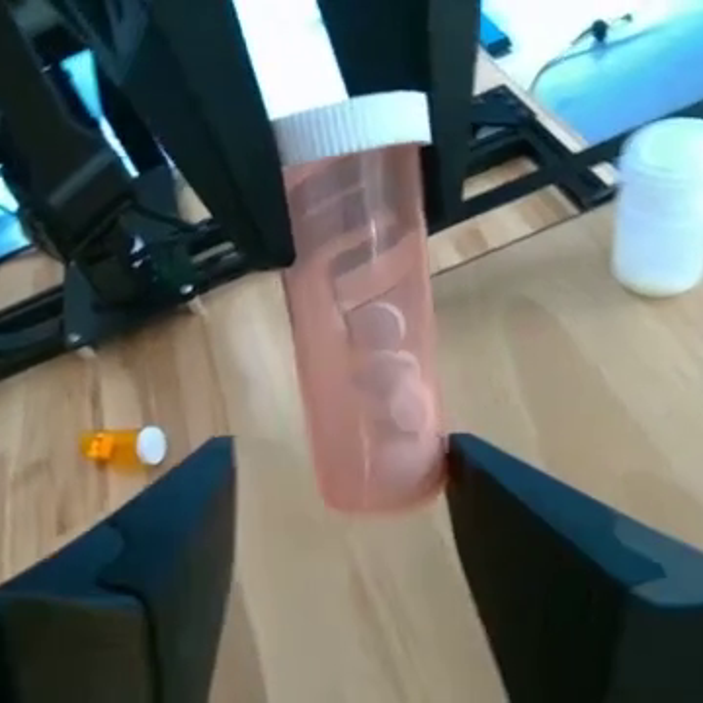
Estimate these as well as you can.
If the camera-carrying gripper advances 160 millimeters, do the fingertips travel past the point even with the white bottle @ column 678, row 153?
yep
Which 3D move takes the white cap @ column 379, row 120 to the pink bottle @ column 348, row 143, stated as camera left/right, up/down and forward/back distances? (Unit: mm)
left: 5 millimeters, down: 3 millimeters, forward: 0 millimeters
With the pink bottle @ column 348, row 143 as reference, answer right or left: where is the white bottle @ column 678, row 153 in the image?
right
